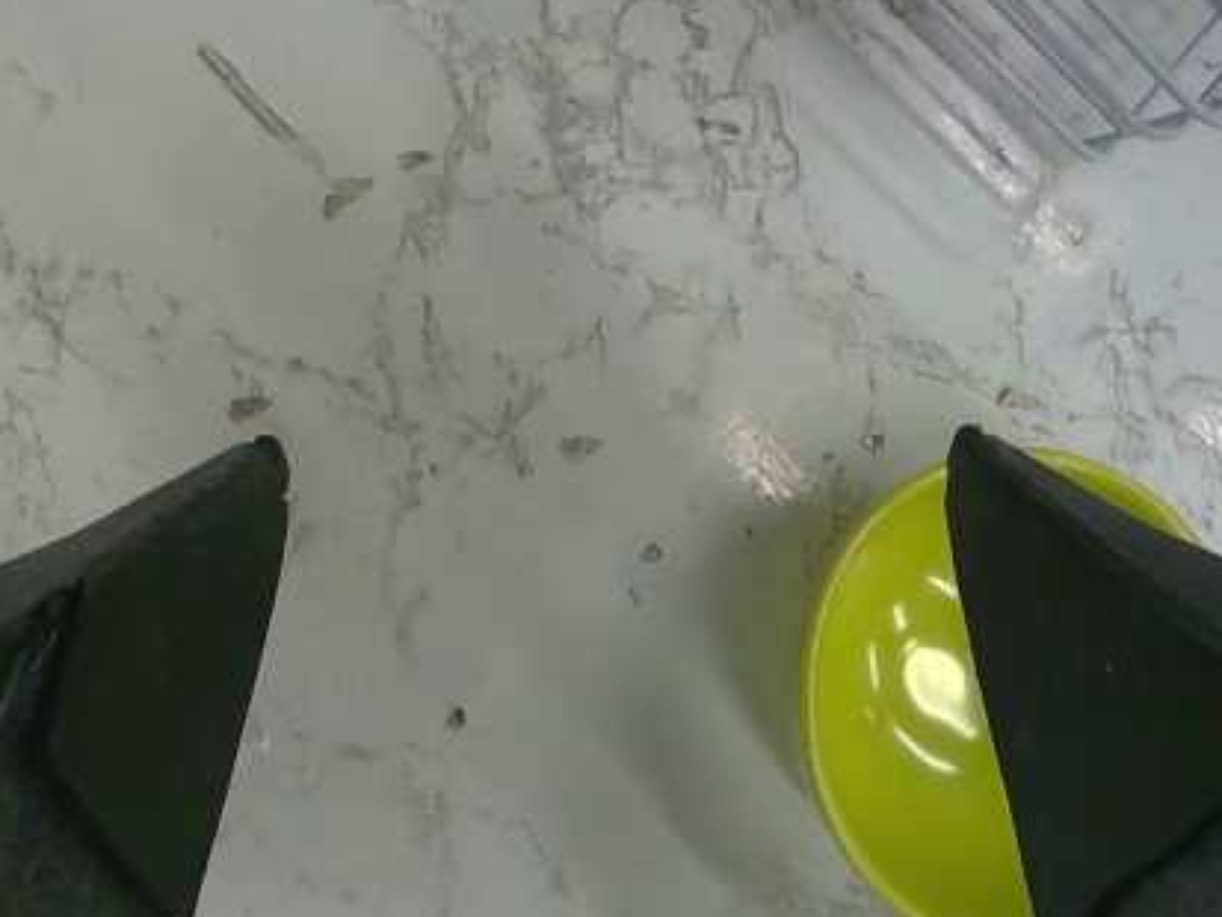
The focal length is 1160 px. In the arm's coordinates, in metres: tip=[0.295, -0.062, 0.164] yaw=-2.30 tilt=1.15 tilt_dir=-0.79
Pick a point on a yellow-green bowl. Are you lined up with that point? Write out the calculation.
Yellow-green bowl: pixel (924, 714)
Going straight down, the gripper lands at: (533, 549)
Error right in the picture ~ 0.098 m
Error up in the picture ~ -0.040 m
Picture right, in the arm's axes = (cos(yaw), sin(yaw)) = (cos(-2.30), sin(-2.30)) = (-0.666, -0.746)
Picture up, in the arm's axes = (-sin(yaw), cos(yaw)) = (0.746, -0.666)
Move = error right * picture right + error up * picture up = 0.098 * (-0.666, -0.746) + (-0.040) * (0.746, -0.666) = (-0.095, -0.046) m
Goal = tip + move = (0.295, -0.062) + (-0.095, -0.046) = (0.200, -0.108) m
Distance to move = sqrt((-0.095)**2 + (-0.046)**2) = 0.106 m
Lined up (within 0.02 m)? 0.106 >= 0.02, so no
